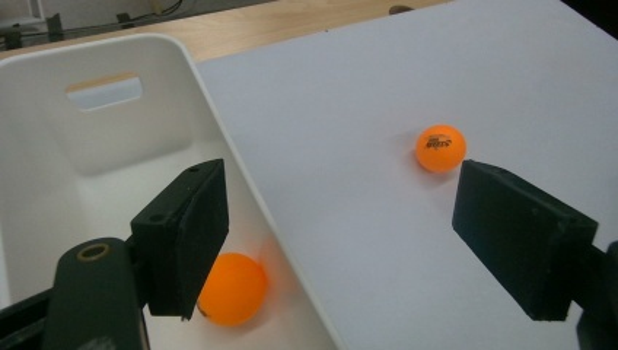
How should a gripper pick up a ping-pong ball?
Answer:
Close the fingers gently around its middle, since it is light, hollow and rolls easily.
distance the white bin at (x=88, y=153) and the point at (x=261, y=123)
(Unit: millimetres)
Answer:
134 millimeters
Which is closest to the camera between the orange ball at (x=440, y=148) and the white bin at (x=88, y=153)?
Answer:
the white bin
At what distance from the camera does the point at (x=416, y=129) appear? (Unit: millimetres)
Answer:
306 millimeters
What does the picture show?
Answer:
Between dark gripper fingers, one orange ball sits in a white plastic bin and another rests on a pale surface beside it.
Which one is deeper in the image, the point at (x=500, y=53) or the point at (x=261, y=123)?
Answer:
the point at (x=500, y=53)
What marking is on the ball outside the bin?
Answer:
It has dark printed lettering, like a logo.
